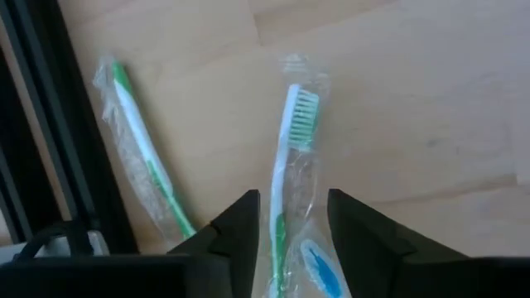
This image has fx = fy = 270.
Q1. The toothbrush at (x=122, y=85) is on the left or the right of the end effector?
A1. My answer: left.

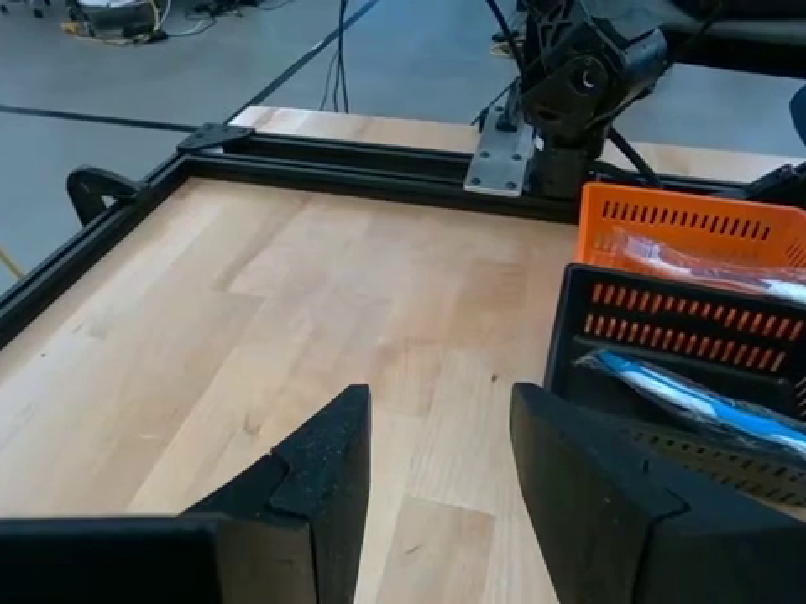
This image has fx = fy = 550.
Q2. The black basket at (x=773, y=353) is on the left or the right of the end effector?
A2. My answer: right.

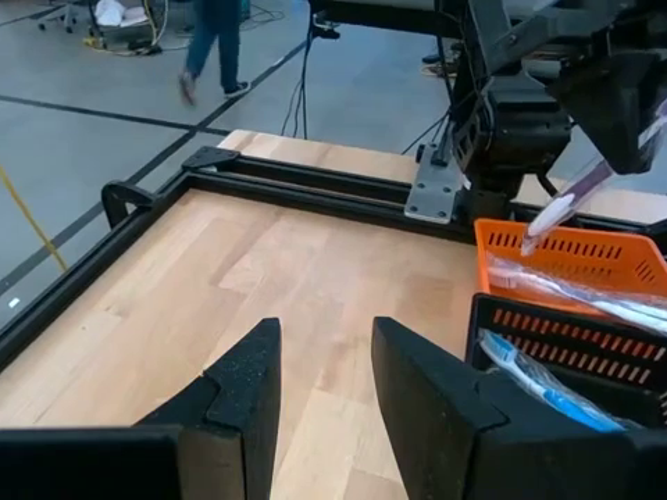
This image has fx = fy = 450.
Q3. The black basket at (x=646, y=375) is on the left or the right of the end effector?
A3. My answer: right.

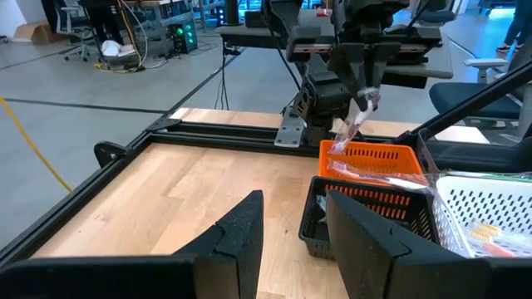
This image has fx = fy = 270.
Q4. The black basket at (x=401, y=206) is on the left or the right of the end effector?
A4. My answer: right.

